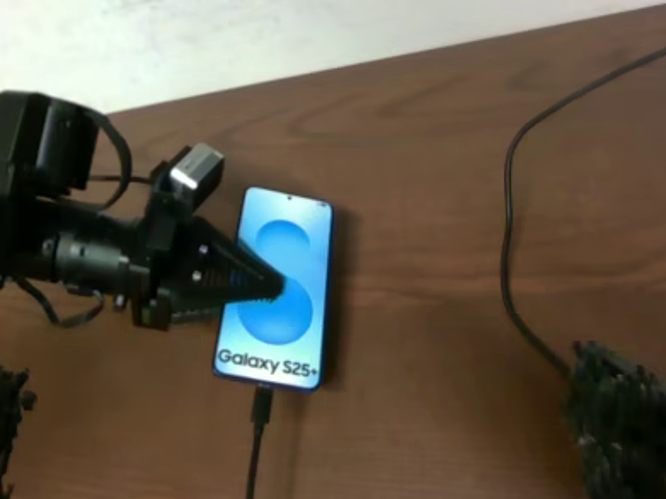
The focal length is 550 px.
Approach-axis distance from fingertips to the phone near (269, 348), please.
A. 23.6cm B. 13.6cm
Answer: A.
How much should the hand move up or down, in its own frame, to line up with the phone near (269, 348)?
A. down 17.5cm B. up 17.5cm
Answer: A.
